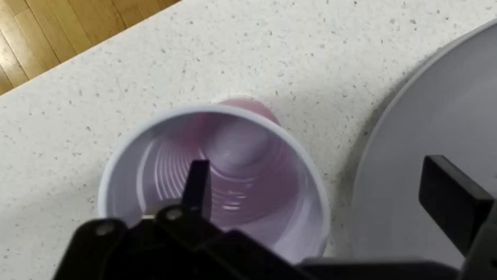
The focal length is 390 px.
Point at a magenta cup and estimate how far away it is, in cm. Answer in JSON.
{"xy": [261, 154], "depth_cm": 24.4}
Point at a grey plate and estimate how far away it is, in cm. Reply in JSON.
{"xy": [485, 110], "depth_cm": 24.5}
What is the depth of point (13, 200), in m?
0.300
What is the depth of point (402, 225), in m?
0.269
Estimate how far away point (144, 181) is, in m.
0.188
